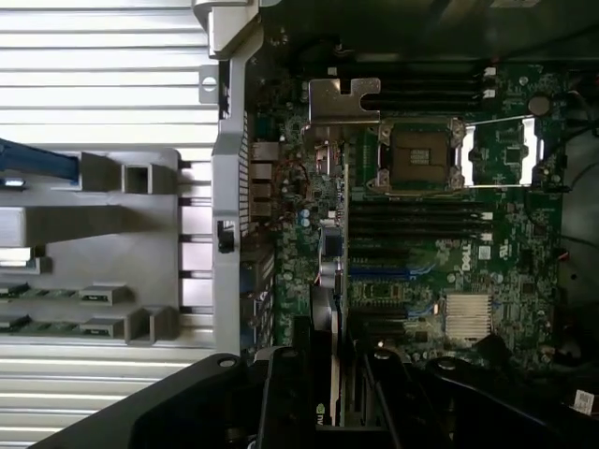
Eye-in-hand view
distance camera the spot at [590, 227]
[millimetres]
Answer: 374 millimetres
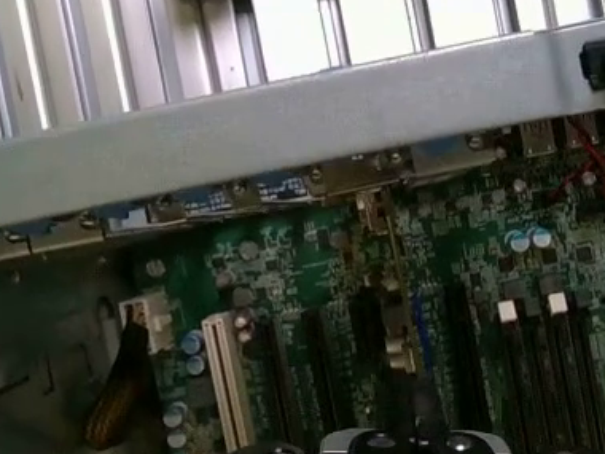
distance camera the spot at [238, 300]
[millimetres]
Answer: 276 millimetres
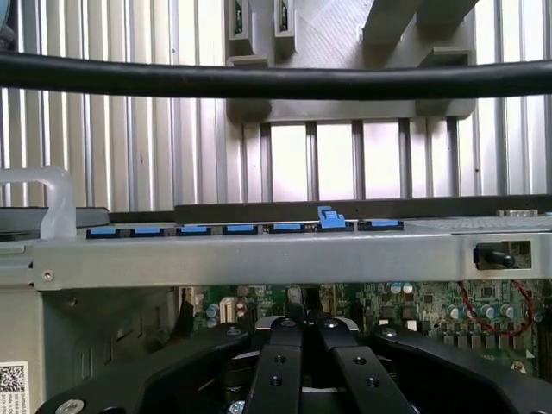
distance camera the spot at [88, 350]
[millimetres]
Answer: 159 millimetres
